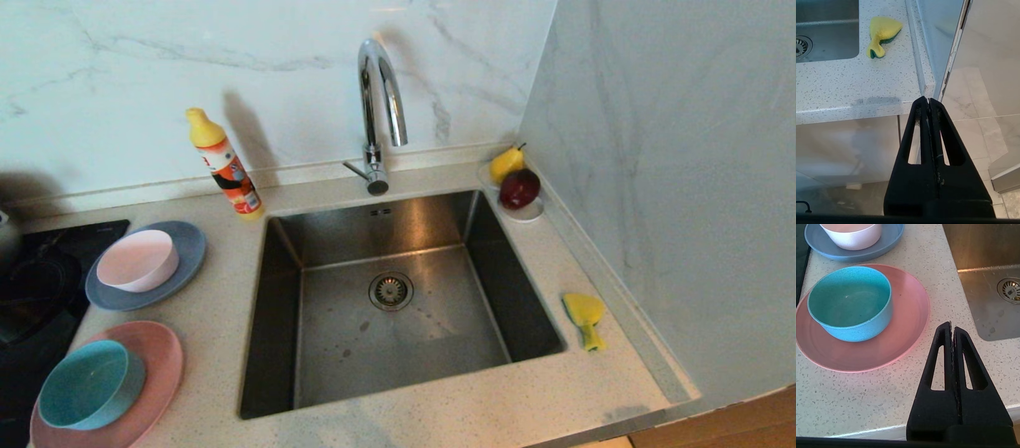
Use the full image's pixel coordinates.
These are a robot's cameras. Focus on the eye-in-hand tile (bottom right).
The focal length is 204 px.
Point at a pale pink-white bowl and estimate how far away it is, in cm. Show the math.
Location: (852, 238)
Endpoints: (829, 237), (880, 237)
Size in the image = 880 - 829 = 51 px
Real size ≈ 8.8 cm
Depth = focal length * real size / size in the image = 204 * 8.8 / 51 = 35.2 cm
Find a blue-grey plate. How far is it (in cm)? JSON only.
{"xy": [824, 248], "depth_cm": 35.6}
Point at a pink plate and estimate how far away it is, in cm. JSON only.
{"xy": [914, 317], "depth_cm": 29.1}
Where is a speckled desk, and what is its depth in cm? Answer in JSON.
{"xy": [824, 398], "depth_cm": 24.6}
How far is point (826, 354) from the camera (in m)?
0.258
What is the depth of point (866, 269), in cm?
28.3
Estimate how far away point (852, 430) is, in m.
0.227
